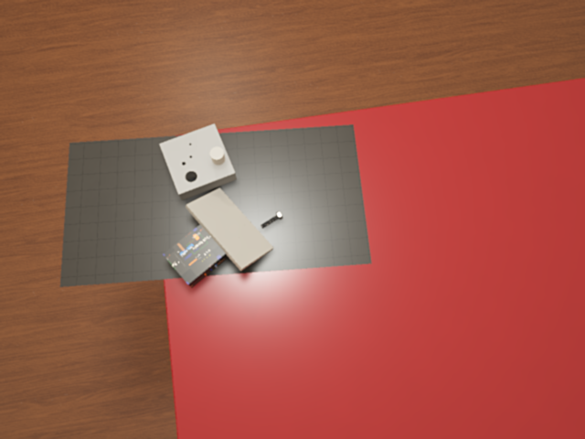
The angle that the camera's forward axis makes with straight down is 18°.
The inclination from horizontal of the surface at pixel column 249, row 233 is 28°.
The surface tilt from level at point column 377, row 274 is 0°.
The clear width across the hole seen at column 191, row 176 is 2.0 centimetres.
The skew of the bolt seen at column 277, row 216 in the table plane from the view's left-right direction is 34°.
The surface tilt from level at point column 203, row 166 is 0°.
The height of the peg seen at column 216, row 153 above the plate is 2.2 centimetres.
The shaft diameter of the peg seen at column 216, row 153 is 2.2 centimetres.
